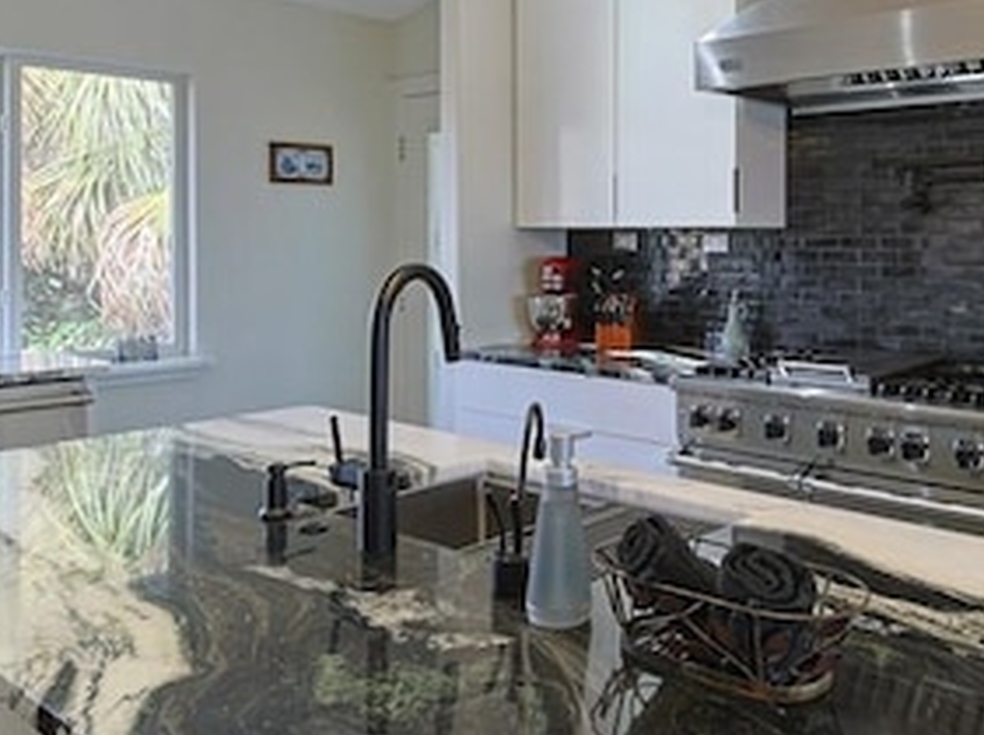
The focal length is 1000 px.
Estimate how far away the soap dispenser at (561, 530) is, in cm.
120.5
